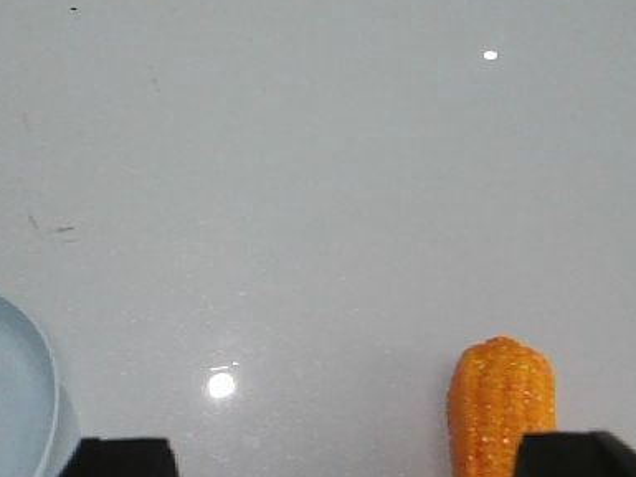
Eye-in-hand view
far object point <304, 396> vs point <519, 416>: Point <304, 396>
farther item, point <608, 439> vs point <167, 321>: Point <167, 321>
point <473, 466> distance from lens: 325 mm
point <86, 179> depth estimate: 499 mm
sensor-to-point <306, 388> distance: 394 mm
direct distance point <306, 388>–point <473, 466>: 99 mm
